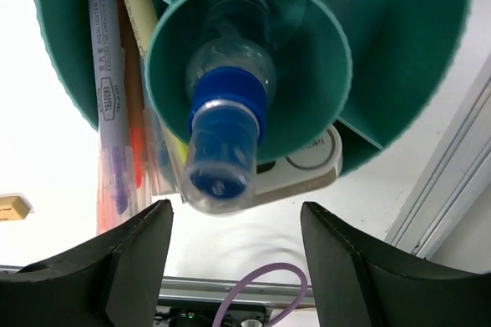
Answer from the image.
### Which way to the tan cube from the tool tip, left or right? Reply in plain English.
For the tan cube, it's left.

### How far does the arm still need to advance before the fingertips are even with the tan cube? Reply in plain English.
Estimated 0.083 m.

